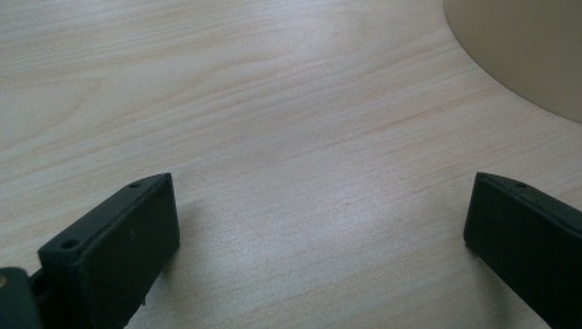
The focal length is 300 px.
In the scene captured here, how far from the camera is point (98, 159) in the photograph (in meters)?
0.12

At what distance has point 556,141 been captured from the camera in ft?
0.42

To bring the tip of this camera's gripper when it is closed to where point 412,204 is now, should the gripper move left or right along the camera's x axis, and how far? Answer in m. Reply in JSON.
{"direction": "right", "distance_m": 0.038}

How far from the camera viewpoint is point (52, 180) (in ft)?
0.38

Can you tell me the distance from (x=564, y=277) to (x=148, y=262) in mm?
94

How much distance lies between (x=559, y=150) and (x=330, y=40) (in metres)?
0.11

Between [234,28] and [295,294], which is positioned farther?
[234,28]

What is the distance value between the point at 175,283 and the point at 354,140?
0.09 m

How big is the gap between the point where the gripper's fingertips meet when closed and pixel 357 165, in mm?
21

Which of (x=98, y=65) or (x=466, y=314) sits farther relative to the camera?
(x=98, y=65)

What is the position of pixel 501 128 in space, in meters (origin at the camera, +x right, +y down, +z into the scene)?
(0.094, -0.016, 0.132)

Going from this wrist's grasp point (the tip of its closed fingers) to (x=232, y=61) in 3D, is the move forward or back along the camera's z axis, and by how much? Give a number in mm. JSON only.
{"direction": "forward", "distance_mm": 31}

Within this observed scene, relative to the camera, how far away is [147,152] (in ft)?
0.40

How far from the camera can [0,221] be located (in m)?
0.11

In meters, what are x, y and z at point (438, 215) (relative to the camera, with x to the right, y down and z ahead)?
(0.057, 0.020, 0.114)

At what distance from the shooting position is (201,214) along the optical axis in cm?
11.3

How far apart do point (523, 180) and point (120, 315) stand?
14.7 cm

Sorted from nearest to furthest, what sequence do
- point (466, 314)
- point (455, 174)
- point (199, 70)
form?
point (466, 314), point (455, 174), point (199, 70)

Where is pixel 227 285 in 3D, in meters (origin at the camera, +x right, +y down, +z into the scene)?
(-0.022, 0.042, 0.102)

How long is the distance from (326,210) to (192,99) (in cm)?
7.7

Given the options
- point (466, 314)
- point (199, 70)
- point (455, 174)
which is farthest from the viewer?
point (199, 70)

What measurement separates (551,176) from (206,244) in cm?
14.1

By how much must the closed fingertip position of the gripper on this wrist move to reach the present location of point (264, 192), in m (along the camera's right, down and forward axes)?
(-0.020, 0.003, 0.003)

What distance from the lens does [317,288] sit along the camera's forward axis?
0.10 metres

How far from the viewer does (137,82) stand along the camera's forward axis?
0.452 feet

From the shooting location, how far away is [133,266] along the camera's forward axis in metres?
0.07
